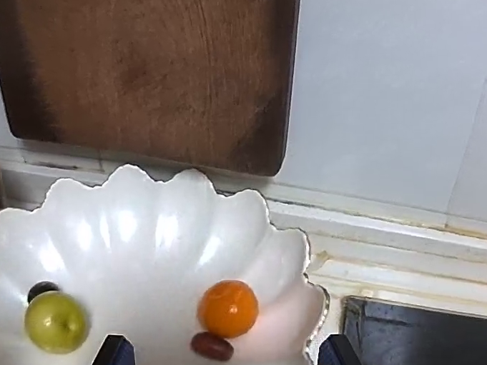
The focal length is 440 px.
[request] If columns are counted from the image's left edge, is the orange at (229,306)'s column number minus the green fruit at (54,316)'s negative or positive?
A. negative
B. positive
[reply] B
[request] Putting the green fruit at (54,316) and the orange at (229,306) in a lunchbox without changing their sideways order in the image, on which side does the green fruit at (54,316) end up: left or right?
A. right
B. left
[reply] B
